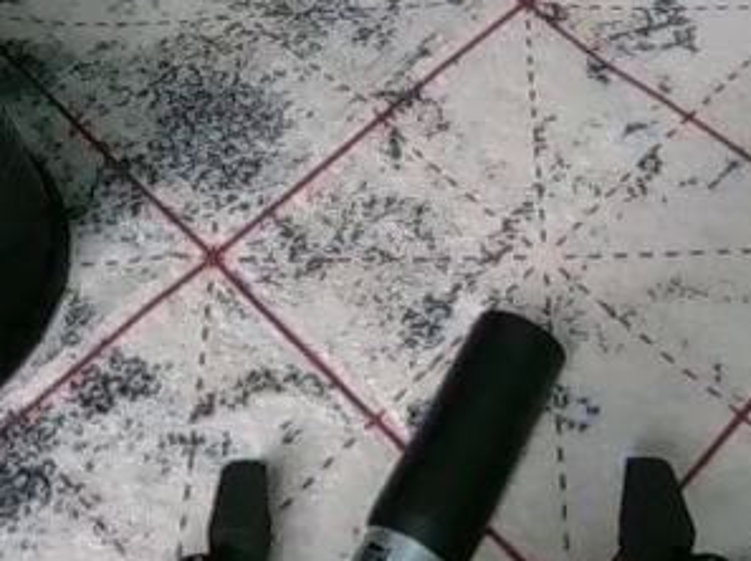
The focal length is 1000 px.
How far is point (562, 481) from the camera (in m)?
0.19
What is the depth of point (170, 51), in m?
0.25
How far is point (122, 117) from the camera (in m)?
0.24
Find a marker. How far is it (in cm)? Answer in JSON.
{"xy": [446, 483], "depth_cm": 17.3}
